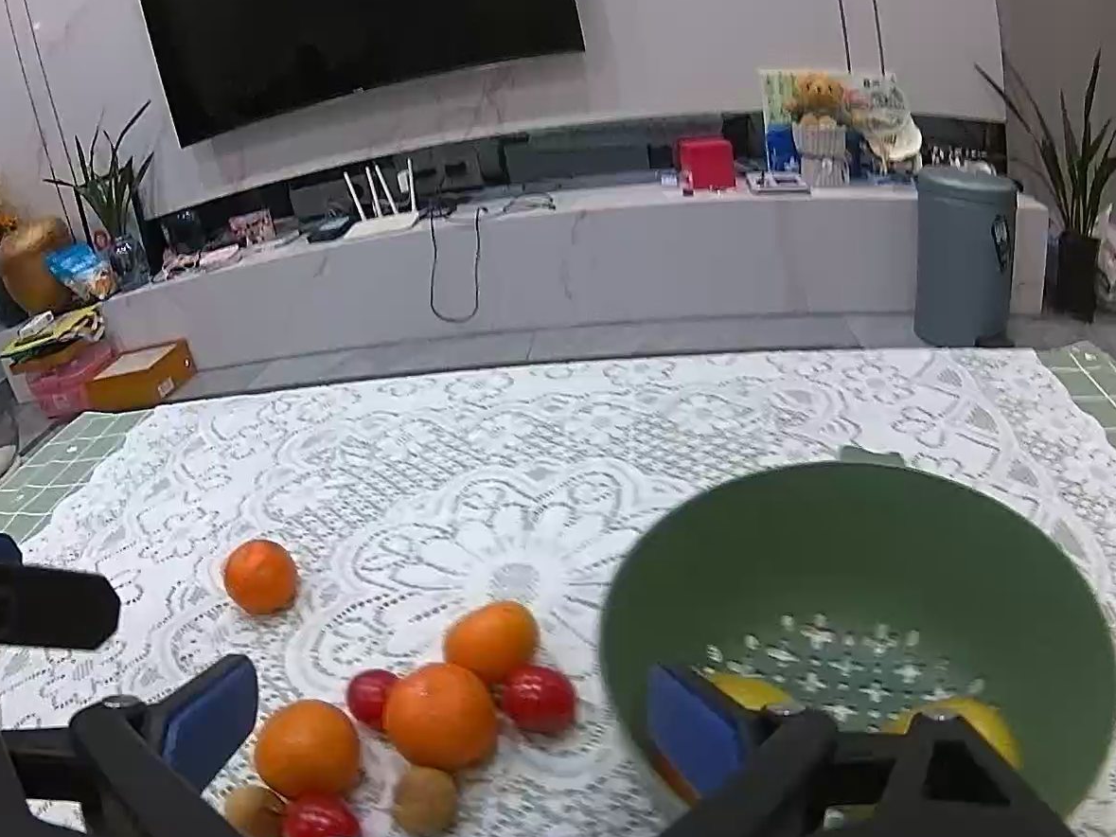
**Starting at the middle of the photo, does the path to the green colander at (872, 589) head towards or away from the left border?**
away from

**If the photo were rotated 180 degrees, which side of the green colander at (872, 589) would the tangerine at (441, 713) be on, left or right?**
right

